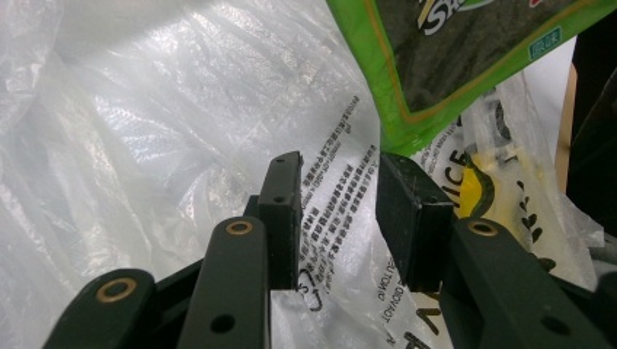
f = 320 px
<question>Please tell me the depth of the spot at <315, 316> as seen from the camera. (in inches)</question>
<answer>4.8 in or so.</answer>
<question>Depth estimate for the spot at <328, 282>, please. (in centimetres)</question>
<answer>It's roughly 12.8 cm from the lens.</answer>
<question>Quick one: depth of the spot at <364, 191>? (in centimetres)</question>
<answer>About 15.1 cm.</answer>
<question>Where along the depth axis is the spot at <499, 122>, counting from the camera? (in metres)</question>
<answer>0.210 m, roughly.</answer>
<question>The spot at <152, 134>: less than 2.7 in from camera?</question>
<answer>Nope.</answer>
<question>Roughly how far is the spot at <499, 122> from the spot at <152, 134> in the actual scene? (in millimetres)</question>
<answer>209 mm</answer>
